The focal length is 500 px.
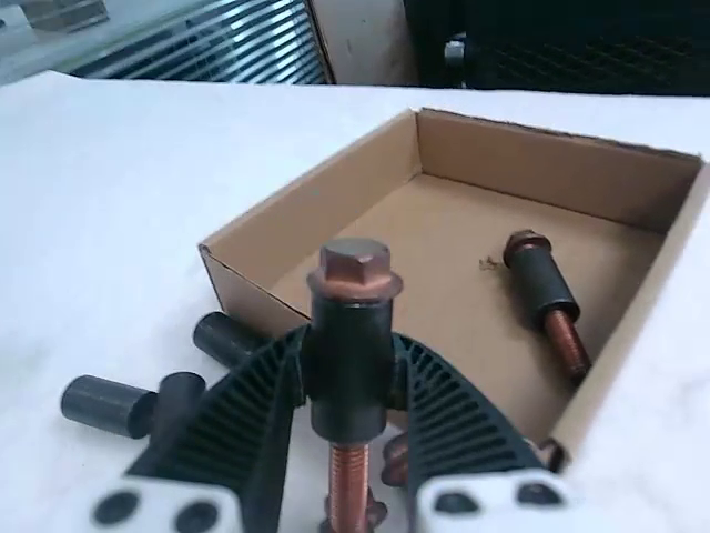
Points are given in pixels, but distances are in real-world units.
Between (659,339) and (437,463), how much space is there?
159 mm

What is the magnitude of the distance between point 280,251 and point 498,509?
7.22 inches

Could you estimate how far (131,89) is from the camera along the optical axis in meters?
0.572

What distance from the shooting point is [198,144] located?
0.423 metres

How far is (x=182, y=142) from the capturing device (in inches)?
17.00

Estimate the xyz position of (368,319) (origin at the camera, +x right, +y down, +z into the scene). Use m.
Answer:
(0.001, 0.011, 0.108)

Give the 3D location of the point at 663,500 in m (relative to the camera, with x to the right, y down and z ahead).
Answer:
(0.093, 0.073, 0.156)

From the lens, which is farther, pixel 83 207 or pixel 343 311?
pixel 83 207

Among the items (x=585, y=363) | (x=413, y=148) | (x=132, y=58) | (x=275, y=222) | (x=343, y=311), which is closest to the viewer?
(x=343, y=311)

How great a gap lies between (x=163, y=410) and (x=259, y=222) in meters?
0.088

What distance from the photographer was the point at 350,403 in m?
0.113

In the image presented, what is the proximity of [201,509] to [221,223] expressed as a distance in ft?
0.861

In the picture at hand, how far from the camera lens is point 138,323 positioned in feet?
0.826

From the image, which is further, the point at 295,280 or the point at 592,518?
the point at 295,280

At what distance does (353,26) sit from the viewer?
1088 mm

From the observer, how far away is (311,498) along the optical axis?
171 mm

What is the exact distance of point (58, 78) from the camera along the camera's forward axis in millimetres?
656

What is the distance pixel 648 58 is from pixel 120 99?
2.074 ft

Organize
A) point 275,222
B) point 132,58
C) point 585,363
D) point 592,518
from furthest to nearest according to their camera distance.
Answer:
point 132,58 → point 275,222 → point 585,363 → point 592,518

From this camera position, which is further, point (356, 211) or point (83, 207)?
point (83, 207)

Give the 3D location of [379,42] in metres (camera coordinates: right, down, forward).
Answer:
(0.036, -0.536, 1.200)

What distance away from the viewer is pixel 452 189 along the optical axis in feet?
0.992

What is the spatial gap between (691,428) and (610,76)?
61.0 centimetres
